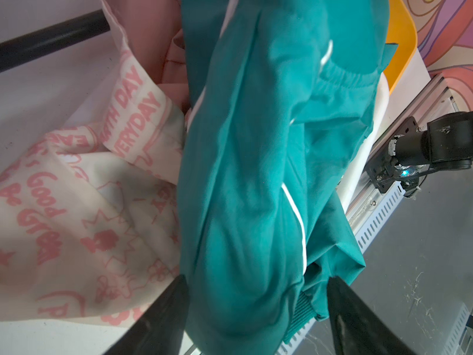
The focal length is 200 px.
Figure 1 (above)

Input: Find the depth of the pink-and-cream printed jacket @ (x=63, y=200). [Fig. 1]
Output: 119 mm
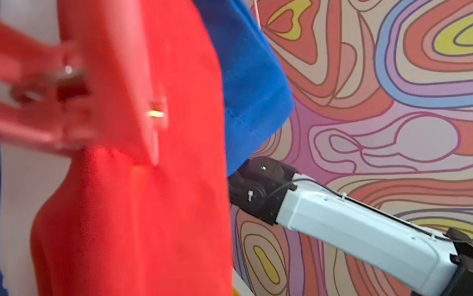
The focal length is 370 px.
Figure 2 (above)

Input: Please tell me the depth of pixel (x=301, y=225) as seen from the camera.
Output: 525 mm
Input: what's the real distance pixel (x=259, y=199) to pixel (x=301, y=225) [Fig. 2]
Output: 60 mm
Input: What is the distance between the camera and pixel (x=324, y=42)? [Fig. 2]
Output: 909 mm
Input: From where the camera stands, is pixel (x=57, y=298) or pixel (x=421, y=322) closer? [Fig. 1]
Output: pixel (x=57, y=298)
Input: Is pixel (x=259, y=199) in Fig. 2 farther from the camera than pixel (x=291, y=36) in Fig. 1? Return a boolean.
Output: true
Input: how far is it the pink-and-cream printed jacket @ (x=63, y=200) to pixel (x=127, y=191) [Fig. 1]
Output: 31 mm
